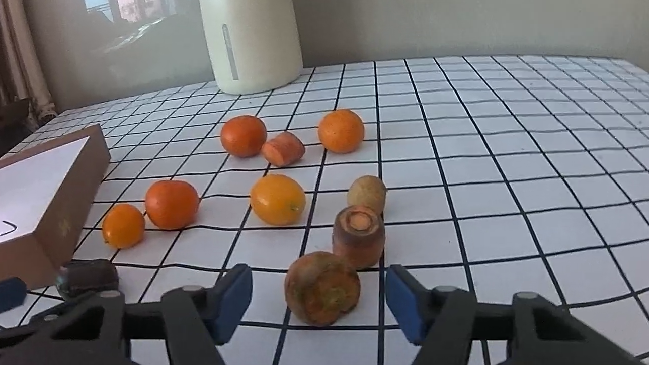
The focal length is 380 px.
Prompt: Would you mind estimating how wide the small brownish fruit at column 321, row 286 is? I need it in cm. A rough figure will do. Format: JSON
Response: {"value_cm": 3}

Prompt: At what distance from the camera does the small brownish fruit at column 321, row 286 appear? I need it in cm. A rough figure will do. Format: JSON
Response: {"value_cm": 17}

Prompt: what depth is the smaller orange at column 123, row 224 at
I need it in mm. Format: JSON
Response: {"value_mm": 237}

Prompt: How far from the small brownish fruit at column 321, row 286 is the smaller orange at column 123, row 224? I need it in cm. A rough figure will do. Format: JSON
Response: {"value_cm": 16}

